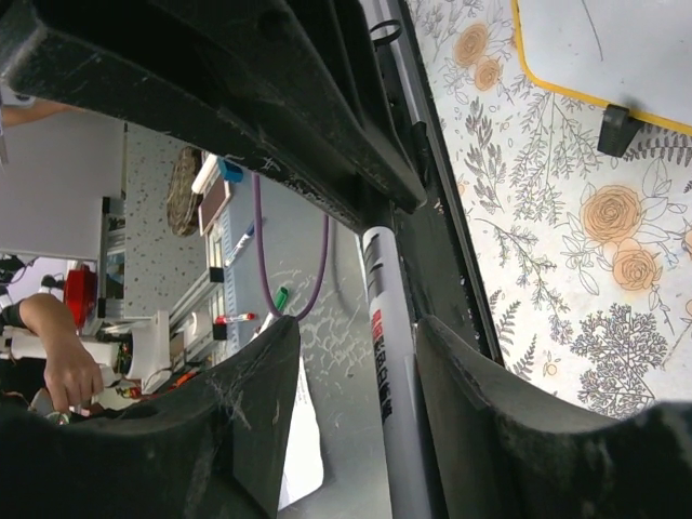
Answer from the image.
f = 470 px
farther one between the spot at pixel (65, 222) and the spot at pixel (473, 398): The spot at pixel (65, 222).
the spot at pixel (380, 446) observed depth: 0.47 meters.
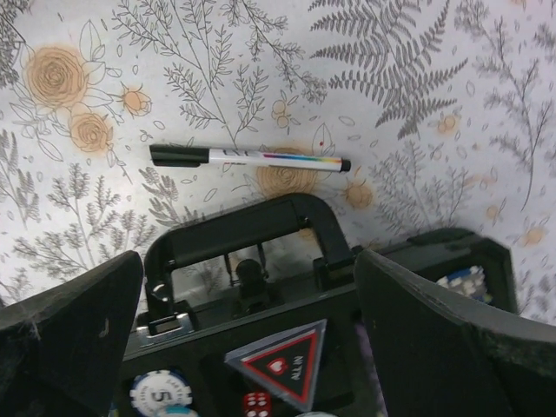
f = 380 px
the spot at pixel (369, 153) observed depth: 0.28 meters.
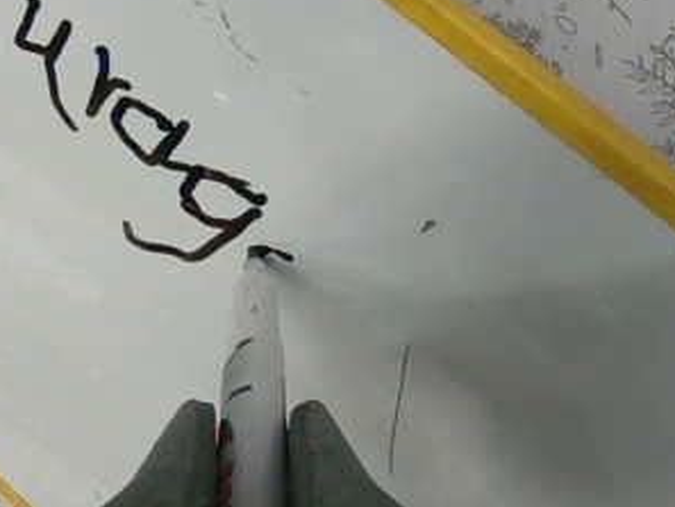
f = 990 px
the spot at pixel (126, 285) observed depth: 0.22 meters.
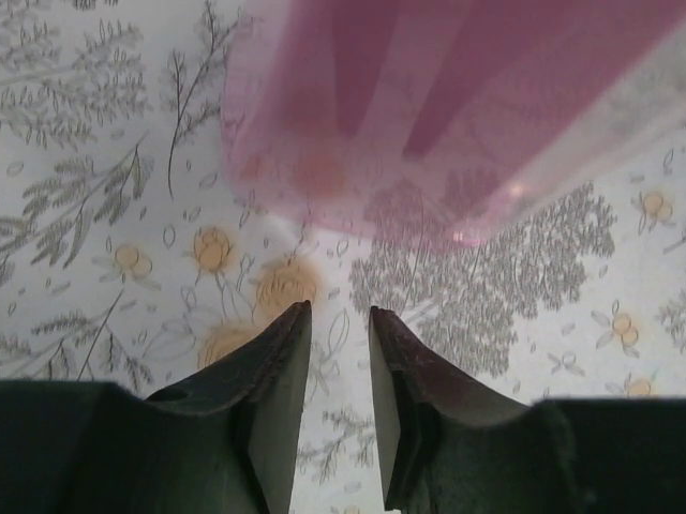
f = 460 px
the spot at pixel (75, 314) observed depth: 0.21 meters.
